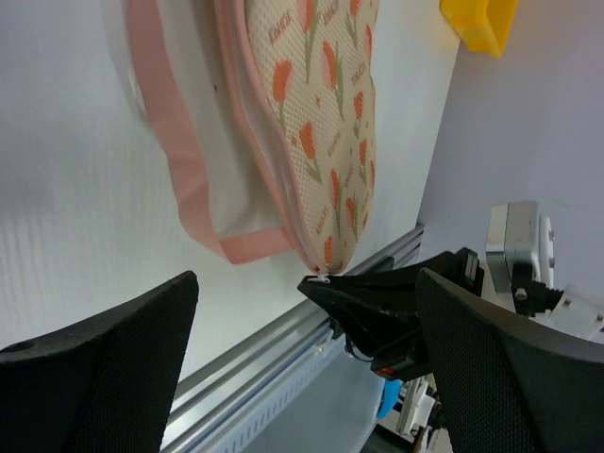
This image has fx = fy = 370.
Question: Which is closest to the camera between pixel 427,371 and pixel 367,261?
Answer: Looking at pixel 427,371 and pixel 367,261, what sits nearer the lens is pixel 427,371.

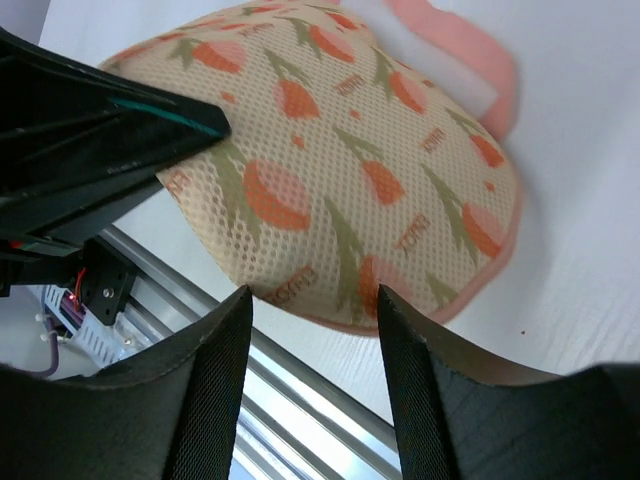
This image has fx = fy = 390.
Question: Which is closest to the camera between pixel 28,240 and pixel 615,17?
Answer: Looking at pixel 28,240 and pixel 615,17, what sits nearer the lens is pixel 28,240.

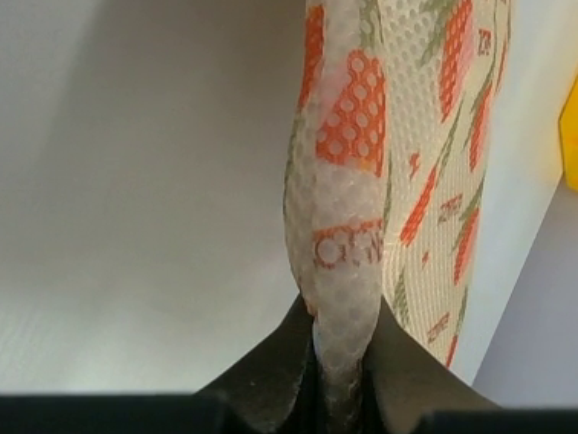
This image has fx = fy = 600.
Question: Which is closest to the camera between pixel 314,92 and pixel 141,84?
Answer: Looking at pixel 314,92 and pixel 141,84, what sits nearer the lens is pixel 314,92.

